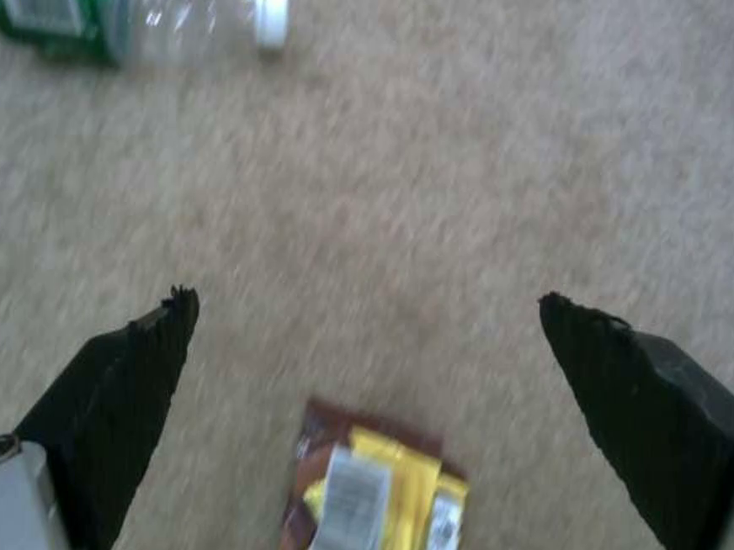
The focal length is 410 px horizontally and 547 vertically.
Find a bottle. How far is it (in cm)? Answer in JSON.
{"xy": [119, 32], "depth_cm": 22.0}
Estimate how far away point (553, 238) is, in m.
0.235
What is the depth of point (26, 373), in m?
0.176
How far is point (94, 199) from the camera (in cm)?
21.0
